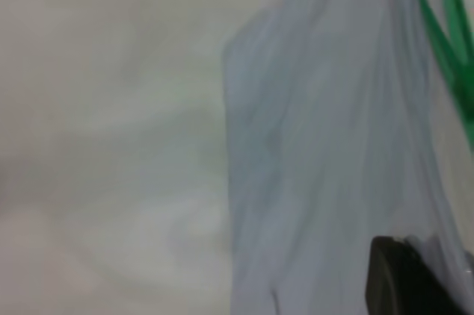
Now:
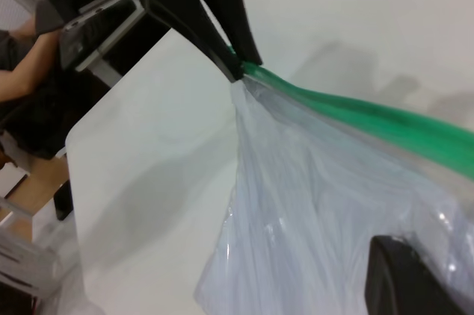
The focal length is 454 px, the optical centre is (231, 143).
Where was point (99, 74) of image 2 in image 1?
out of view
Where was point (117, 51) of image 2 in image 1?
out of view
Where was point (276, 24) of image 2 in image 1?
out of view
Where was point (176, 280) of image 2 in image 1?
[20, 234]
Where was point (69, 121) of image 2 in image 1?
out of view
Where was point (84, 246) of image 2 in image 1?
out of view
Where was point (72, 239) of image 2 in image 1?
out of view
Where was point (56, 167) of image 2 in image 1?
out of view
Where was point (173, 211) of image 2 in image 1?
[24, 149]
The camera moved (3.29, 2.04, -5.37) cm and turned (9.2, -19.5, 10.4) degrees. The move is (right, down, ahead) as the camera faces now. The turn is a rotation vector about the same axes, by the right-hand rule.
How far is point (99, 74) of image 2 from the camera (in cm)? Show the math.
Same point in image 1: out of view, so can't triangulate
Depth by eye: about 114.5 cm
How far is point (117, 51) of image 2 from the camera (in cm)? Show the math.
Same point in image 1: out of view, so can't triangulate
Depth by eye: about 116.0 cm
